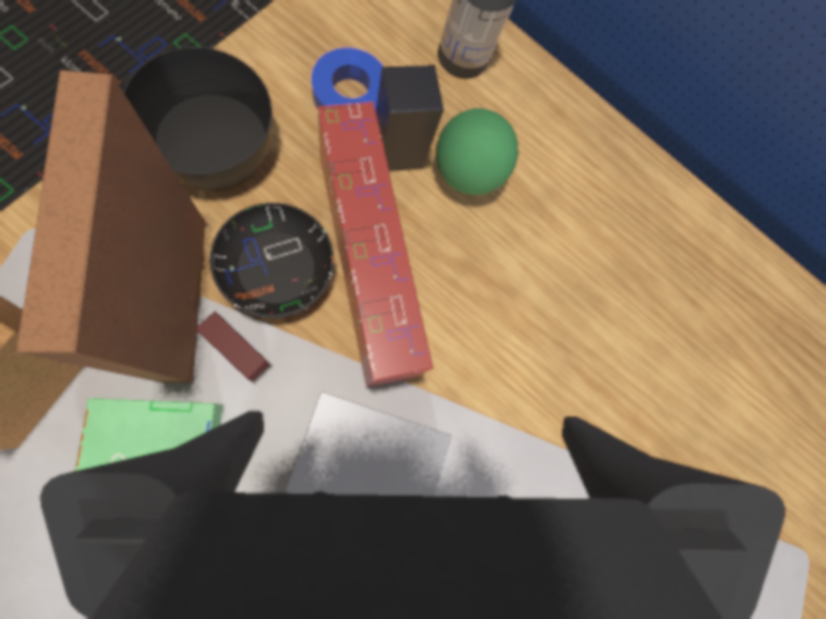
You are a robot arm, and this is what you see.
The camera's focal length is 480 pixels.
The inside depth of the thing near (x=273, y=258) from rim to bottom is 2.2 centimeters.
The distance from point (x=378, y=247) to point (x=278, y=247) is 9.8 centimeters.
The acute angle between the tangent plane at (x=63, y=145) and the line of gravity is 90°.
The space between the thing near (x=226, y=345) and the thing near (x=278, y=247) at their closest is 1.1 centimeters.
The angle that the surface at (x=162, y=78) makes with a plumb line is 10°.
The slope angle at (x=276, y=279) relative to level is 0°.
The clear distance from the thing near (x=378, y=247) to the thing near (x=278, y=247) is 0.5 centimeters.
